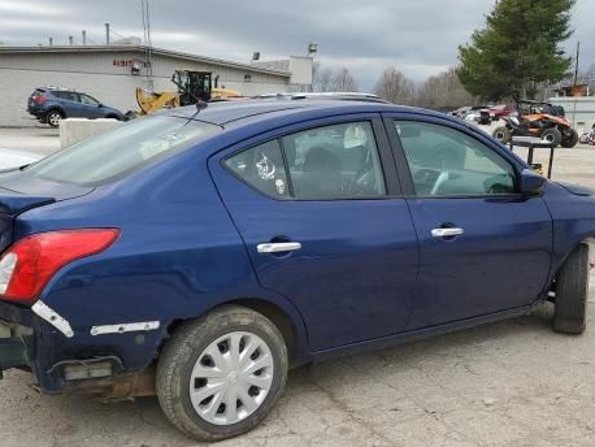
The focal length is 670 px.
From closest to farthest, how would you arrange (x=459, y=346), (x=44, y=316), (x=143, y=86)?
(x=44, y=316), (x=459, y=346), (x=143, y=86)

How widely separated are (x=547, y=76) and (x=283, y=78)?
2122 cm

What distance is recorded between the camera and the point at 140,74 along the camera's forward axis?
41.1 metres

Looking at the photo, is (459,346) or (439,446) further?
(459,346)

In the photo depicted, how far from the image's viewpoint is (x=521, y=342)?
4.61 m

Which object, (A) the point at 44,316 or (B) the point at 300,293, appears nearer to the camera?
(A) the point at 44,316

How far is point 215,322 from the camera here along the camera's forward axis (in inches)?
118

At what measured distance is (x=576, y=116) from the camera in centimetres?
5063

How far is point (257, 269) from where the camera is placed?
3.08 meters

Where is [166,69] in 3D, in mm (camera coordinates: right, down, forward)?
(-8262, -9715, 42372)

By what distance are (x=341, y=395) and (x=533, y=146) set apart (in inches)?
150

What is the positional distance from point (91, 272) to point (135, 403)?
1.14 metres

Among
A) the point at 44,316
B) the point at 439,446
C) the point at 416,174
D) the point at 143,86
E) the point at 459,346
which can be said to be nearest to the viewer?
the point at 44,316

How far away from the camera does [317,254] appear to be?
129 inches

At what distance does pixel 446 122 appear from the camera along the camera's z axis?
4079 millimetres

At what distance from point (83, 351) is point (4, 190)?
912mm

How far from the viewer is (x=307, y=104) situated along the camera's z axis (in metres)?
3.79

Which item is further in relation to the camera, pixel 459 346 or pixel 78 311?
pixel 459 346

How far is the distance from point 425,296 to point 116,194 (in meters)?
1.82

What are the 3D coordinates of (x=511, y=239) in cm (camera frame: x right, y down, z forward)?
(131, 10, 413)

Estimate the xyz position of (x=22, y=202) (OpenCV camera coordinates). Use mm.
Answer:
(-1172, -91, 2817)

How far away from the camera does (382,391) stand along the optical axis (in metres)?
3.78

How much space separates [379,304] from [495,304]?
3.38 feet
